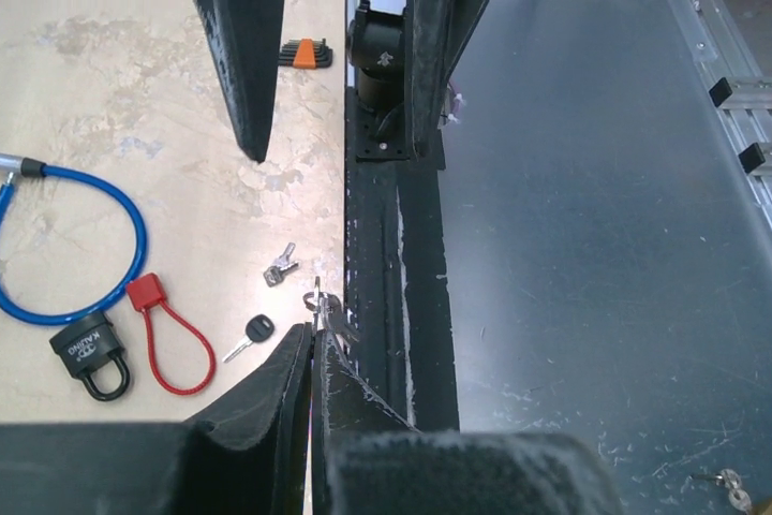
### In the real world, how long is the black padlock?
87 millimeters.

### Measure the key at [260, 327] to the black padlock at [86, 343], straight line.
171 millimeters.

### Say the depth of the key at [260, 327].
486 millimeters.

